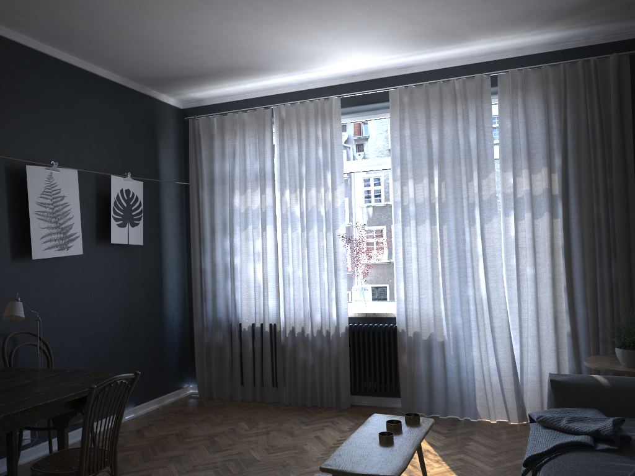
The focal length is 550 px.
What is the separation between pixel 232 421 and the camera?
181 inches

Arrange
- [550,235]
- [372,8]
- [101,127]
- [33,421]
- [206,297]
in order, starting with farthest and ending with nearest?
1. [206,297]
2. [101,127]
3. [550,235]
4. [372,8]
5. [33,421]

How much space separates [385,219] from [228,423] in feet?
7.48

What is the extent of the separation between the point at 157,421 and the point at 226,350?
92 cm

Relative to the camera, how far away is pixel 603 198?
13.4 ft

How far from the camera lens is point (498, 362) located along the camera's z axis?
432cm

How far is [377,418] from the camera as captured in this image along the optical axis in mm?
2675

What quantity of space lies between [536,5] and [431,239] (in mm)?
1869

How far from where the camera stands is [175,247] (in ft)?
18.2

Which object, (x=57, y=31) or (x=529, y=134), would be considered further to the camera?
(x=529, y=134)

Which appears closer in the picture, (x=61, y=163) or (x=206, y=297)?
(x=61, y=163)

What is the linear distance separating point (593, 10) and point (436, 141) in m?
1.43

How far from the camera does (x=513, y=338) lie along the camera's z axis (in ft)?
14.3

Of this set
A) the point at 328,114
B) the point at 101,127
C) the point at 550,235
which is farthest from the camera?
the point at 328,114

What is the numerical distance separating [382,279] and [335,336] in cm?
72

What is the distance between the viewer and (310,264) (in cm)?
495

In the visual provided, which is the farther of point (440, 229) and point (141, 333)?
point (141, 333)

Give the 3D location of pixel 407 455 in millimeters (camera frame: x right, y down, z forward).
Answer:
(353, 825, 2168)

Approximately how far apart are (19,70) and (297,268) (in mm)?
2659

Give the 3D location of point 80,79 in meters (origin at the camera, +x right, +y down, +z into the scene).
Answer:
(-1.92, -1.36, 4.44)

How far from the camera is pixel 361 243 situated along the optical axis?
5229 millimetres

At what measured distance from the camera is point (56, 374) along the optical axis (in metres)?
3.16

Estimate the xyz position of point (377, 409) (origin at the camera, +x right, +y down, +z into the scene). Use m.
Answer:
(0.53, 1.42, 4.81)
